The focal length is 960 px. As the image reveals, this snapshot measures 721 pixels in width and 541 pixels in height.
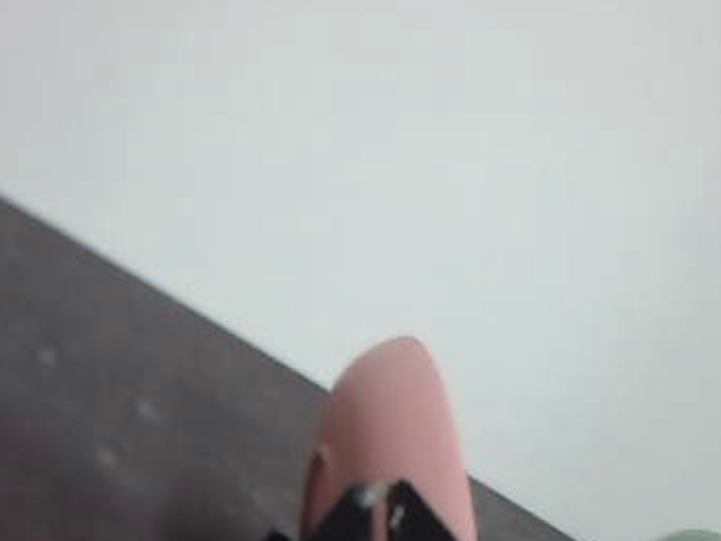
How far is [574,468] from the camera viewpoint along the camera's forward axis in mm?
832

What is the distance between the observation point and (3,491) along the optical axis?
41.8 cm

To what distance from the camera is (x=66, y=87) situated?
68.7 centimetres

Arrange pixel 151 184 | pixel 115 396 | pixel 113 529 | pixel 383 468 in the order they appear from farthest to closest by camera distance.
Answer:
pixel 151 184 → pixel 115 396 → pixel 113 529 → pixel 383 468

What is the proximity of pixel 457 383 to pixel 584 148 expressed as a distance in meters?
0.22

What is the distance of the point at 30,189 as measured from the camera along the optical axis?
0.71 metres

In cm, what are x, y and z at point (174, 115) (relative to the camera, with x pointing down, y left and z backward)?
(-11.3, 13.5, -70.1)

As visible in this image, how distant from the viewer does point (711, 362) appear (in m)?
0.81

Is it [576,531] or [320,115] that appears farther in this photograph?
[576,531]

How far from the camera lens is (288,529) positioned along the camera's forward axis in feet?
1.81

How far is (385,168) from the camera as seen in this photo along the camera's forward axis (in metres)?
0.73

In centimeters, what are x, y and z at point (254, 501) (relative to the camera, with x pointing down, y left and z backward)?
(13.4, 6.1, -55.4)

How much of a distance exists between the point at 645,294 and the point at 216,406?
0.37 metres

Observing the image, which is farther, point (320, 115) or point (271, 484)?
point (320, 115)

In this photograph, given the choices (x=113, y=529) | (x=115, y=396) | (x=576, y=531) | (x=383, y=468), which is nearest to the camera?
(x=383, y=468)

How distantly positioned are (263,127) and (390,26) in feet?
0.39

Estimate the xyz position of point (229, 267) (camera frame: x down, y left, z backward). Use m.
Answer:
(-0.002, 0.101, -0.742)

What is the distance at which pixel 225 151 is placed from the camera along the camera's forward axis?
0.71m

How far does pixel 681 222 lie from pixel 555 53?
175 millimetres

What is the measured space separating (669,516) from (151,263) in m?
0.51

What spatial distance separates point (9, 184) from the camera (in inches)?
27.79

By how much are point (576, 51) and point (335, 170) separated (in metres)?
0.20

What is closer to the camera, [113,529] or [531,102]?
[113,529]
